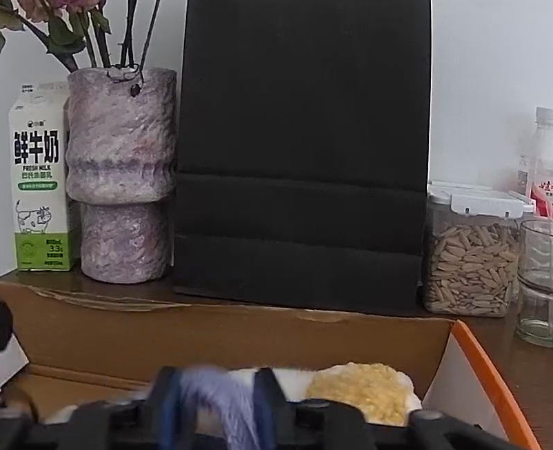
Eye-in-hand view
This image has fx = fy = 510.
Query: Need depth of pixel 327,250 from the camera. Use inches. Round it.
Result: Around 20 in
Query: What's the distance to pixel 41,202 from the camera position? Use inches. Round it.
Result: Around 23 in
Query: Depth comparison between pixel 507,366 and pixel 354,217: which is farther?
Result: Pixel 354,217
Query: Say the depth of pixel 508,352. Use inches. Round it.
Result: Around 17 in
Query: the depth at pixel 118,146? Use inches. Round it.
Result: Around 20 in
Query: Looking at this photo, what's the depth of pixel 378,402? Use inches. Round it.
Result: Around 9 in
Query: Estimate the real-world distance between pixel 41,202 and pixel 378,402. Use inches. Round it.
Result: Around 20 in
